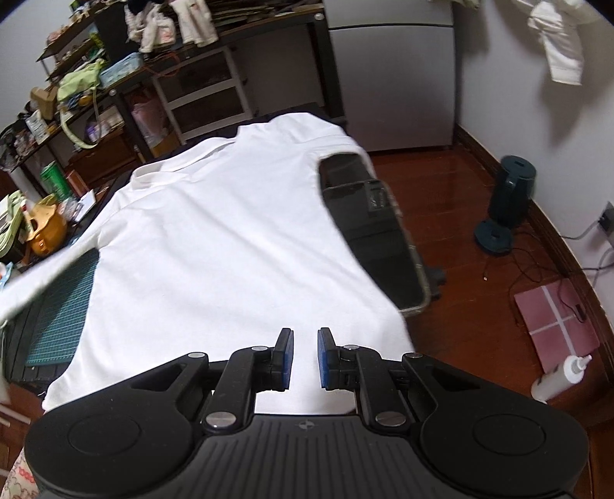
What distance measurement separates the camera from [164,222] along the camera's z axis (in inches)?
14.60

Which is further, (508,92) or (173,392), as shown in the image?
(508,92)

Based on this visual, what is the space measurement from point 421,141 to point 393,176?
255 mm

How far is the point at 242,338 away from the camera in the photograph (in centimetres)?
22.4

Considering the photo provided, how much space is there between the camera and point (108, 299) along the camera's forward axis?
0.295 m

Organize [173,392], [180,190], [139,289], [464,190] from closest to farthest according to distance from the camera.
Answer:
[173,392], [139,289], [180,190], [464,190]

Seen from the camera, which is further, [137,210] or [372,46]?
[372,46]

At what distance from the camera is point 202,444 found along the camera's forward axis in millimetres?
45

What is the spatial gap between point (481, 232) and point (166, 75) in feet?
5.152

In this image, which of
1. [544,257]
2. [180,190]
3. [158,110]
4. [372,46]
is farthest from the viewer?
[158,110]

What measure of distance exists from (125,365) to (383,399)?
0.271 meters

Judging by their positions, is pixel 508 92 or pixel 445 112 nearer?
pixel 508 92

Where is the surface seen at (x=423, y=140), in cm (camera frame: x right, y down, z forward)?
(53.4, -50.7, 118.4)

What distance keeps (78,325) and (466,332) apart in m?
0.824

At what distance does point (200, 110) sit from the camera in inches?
53.33

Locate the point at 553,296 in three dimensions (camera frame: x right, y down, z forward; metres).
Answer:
(0.733, 0.125, 0.611)

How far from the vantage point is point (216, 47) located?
85.5 cm

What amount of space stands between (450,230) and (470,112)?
24.20 inches

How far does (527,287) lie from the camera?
676 mm

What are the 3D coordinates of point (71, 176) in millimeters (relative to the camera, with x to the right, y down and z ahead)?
(-1495, -493, 1332)

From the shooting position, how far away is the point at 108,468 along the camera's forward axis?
0.101 feet

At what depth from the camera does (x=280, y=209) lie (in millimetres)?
316

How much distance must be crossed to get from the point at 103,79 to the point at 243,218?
118.7 cm
